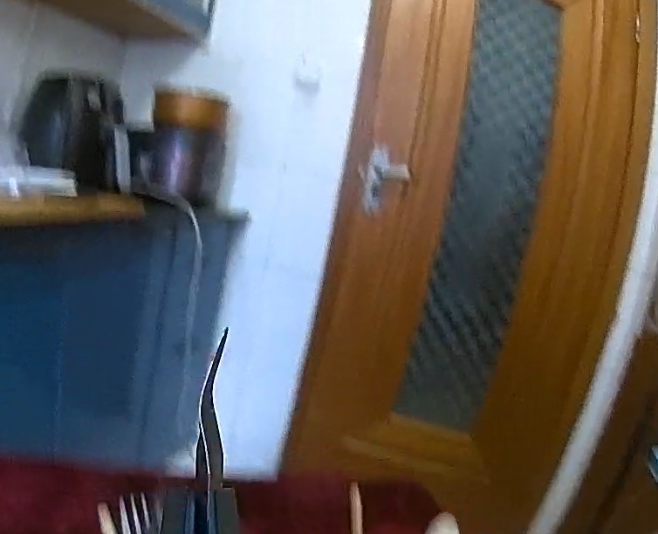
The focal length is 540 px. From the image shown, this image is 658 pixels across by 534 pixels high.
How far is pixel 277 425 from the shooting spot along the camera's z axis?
165.5 centimetres

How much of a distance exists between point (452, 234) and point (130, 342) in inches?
34.55

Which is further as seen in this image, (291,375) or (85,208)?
(291,375)

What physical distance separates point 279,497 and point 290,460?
3.750ft

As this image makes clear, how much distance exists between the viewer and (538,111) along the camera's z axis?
139.3cm

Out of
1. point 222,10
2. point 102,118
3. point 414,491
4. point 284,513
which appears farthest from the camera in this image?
point 222,10

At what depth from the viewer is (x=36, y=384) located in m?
0.829

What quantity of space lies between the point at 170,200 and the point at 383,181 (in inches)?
21.98

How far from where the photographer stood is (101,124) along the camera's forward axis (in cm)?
112.1

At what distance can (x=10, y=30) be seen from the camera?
1.123 m

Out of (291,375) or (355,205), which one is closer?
(355,205)

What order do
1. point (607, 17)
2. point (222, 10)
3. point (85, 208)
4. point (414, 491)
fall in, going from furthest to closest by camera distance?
point (222, 10), point (607, 17), point (85, 208), point (414, 491)

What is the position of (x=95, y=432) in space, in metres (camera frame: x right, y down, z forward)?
(-0.508, 0.359, 1.064)

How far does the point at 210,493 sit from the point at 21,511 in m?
0.366

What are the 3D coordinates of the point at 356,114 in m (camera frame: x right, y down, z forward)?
(0.090, -0.429, 1.487)

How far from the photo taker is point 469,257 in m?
1.454

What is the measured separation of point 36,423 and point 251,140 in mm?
1043

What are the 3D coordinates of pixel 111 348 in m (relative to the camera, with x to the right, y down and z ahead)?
(-0.457, 0.167, 1.063)

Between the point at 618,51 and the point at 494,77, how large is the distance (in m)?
0.422

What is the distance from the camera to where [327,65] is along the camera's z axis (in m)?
1.527

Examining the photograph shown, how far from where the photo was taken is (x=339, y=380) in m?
1.512

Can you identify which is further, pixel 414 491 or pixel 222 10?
pixel 222 10

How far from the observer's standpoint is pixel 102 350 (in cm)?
103.0
